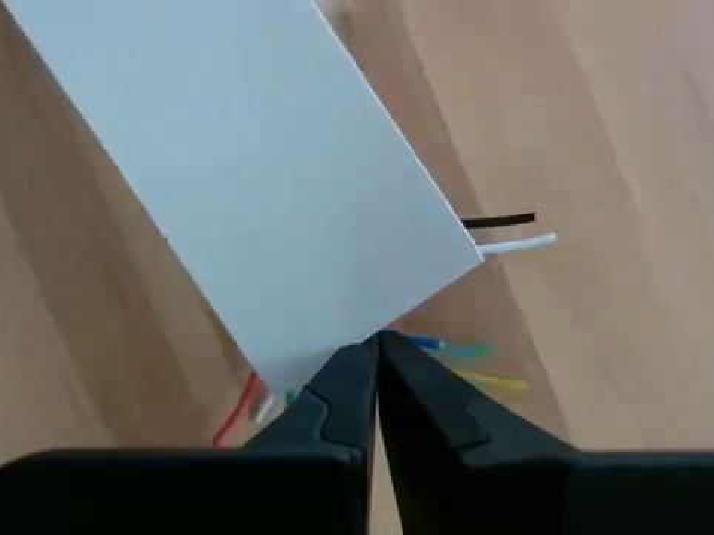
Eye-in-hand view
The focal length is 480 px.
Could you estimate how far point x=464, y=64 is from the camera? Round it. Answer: In camera coordinates, point x=464, y=64 has a depth of 14 cm.
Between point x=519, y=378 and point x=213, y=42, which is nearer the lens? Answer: From the camera's viewpoint, the closer of point x=213, y=42 and point x=519, y=378 is point x=213, y=42.
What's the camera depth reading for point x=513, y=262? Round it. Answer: Relative to the camera, point x=513, y=262 sits at a depth of 15 cm.
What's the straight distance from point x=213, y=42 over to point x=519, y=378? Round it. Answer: Point x=213, y=42 and point x=519, y=378 sit about 12 cm from each other.
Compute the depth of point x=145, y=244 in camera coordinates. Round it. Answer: Relative to the camera, point x=145, y=244 sits at a depth of 14 cm.
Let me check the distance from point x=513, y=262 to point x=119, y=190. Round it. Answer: Straight-line distance, point x=513, y=262 to point x=119, y=190: 12 cm.
